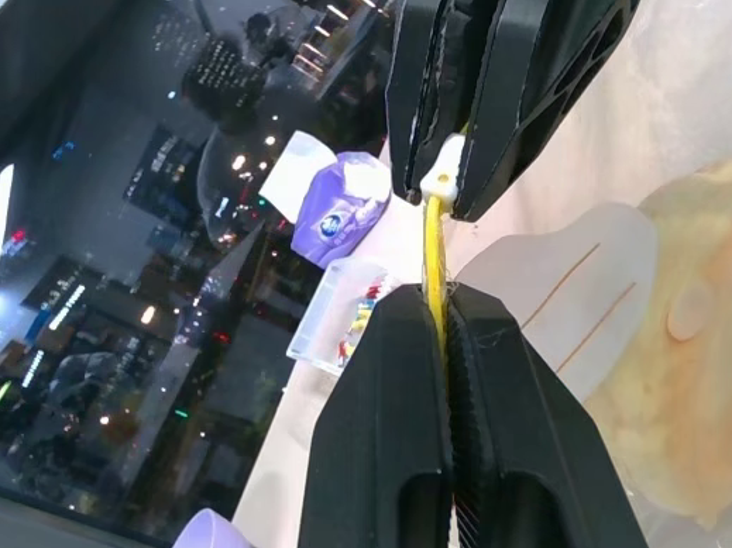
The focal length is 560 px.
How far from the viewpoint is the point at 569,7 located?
85mm

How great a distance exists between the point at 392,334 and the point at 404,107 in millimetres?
42

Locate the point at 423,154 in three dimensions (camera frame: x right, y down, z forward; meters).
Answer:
(0.010, -0.021, 0.096)

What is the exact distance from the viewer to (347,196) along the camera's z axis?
60.6 centimetres

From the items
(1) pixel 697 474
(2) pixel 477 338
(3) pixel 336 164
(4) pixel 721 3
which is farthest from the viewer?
(3) pixel 336 164

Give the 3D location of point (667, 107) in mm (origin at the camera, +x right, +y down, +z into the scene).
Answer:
(156, -86, 281)

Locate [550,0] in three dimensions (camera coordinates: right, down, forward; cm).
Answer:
(2.8, -4.2, 8.3)

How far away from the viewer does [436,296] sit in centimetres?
9.0

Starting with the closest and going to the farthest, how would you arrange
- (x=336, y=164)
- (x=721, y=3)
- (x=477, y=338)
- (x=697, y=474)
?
(x=477, y=338) → (x=697, y=474) → (x=721, y=3) → (x=336, y=164)

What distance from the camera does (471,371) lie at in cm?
7.1

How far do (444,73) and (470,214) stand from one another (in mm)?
24

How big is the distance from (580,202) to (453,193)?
234mm

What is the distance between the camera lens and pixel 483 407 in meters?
0.066

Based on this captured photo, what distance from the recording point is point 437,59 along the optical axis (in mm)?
93

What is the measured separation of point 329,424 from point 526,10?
68 millimetres

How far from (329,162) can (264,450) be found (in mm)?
320

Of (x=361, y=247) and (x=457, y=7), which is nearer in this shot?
(x=457, y=7)

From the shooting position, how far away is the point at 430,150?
9.5cm

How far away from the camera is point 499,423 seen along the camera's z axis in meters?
0.063

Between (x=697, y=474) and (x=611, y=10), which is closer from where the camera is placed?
(x=611, y=10)

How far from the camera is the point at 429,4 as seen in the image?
0.092 metres

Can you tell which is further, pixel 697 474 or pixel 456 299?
pixel 697 474
